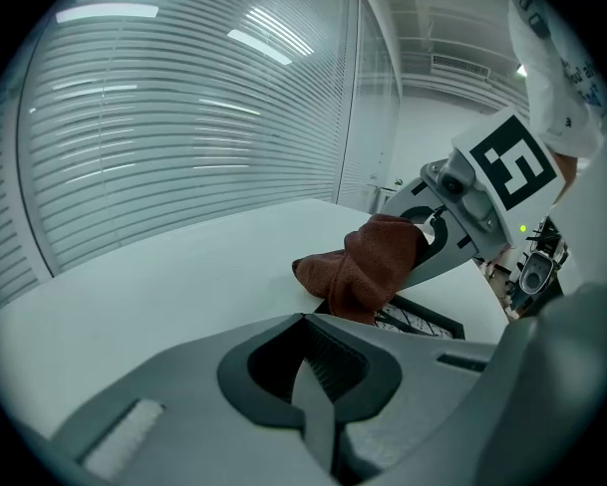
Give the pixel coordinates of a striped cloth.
There isn't a striped cloth in this view.

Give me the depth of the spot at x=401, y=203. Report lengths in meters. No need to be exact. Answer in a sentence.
Along the camera's viewing axis, the spot at x=401, y=203 is 0.14 m out.

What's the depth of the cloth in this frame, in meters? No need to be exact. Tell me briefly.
The scene depth at the cloth is 0.14 m.

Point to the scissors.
I don't see the scissors anywhere in the frame.

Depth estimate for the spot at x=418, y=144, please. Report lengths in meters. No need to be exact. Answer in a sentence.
The camera is separated from the spot at x=418, y=144 by 1.80 m.

